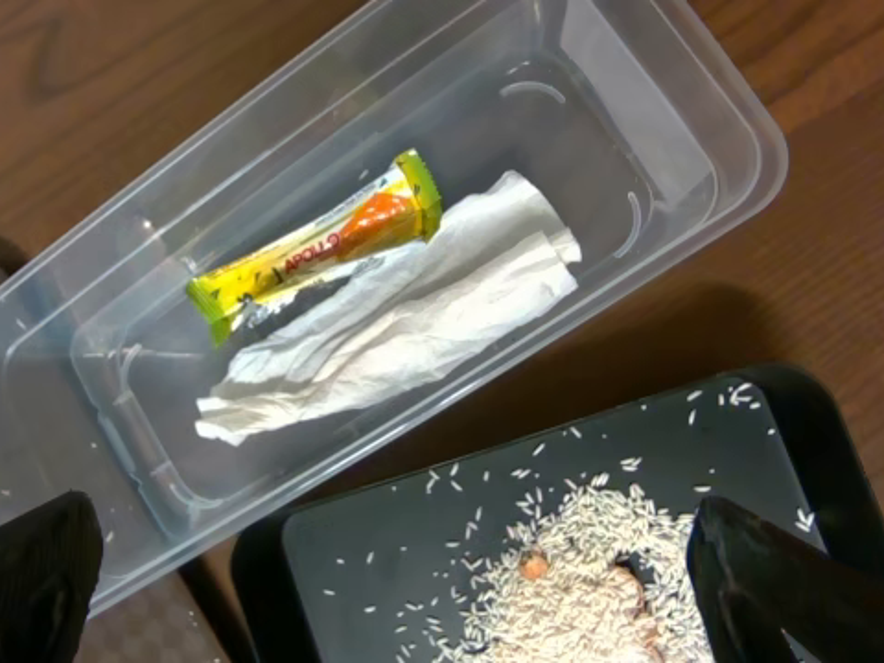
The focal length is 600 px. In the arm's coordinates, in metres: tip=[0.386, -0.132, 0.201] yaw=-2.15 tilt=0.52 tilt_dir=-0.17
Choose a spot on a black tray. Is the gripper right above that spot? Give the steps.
Black tray: at (770, 452)
Where the gripper would land: (481, 416)
Offset right in the picture ≈ 0.130 m
Offset up in the picture ≈ -0.012 m
Picture right, in the arm's axes = (cos(yaw), sin(yaw)) = (cos(-2.15), sin(-2.15)) = (-0.547, -0.837)
Picture up, in the arm's axes = (-sin(yaw), cos(yaw)) = (0.837, -0.547)
Move = offset right · picture right + offset up · picture up = 0.130 · (-0.547, -0.837) + (-0.012) · (0.837, -0.547) = (-0.081, -0.102) m
New position = tip + move = (0.386, -0.132) + (-0.081, -0.102) = (0.305, -0.234) m
Distance to move = √((-0.081)² + (-0.102)²) = 0.130 m
Lined up (within 0.02 m)? 0.130 ≥ 0.02, so no
